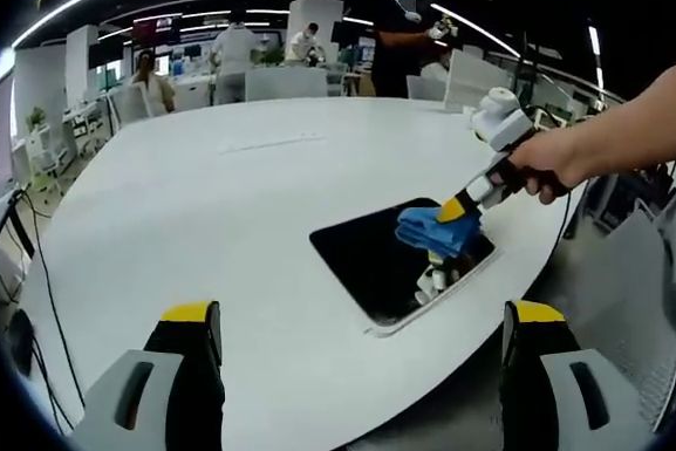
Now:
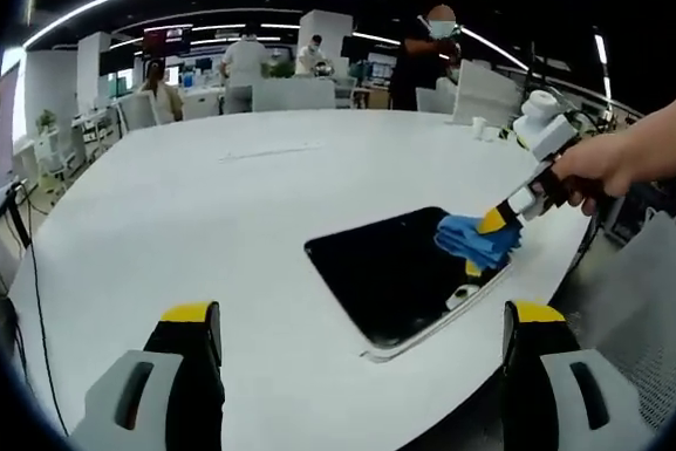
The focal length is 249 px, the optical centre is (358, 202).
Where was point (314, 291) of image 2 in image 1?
[321, 277]
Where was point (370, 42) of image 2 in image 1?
[361, 27]
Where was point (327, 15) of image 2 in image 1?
[317, 0]
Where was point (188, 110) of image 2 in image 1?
[179, 100]
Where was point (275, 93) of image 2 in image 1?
[268, 82]
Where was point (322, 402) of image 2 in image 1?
[335, 374]
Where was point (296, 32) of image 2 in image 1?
[286, 17]
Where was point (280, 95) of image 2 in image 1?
[273, 84]
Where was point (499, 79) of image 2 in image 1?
[488, 67]
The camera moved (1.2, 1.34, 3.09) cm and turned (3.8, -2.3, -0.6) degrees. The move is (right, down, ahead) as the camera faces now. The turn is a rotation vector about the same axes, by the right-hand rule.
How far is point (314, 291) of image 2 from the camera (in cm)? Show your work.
In image 1: (321, 277)
Lens distortion: small
Without the rotation = (321, 277) rotated by (-3.8, 2.3, 0.6) degrees = (330, 295)
Shift in x = 330 - 314 = 16 px
Pixels from centre = 330 - 358 = -28 px
Depth = (focal length * move right - pixels from centre * move ahead) / shift = (249 * 1.2 - (-28) * 3.09) / 16 = (298.8 - (-86.52)) / 16 = 385.32 / 16 = 24.1 cm
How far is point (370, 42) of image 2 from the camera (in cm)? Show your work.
In image 1: (361, 27)
Lens distortion: too large to triangulate
Estimated depth: about 447.7 cm
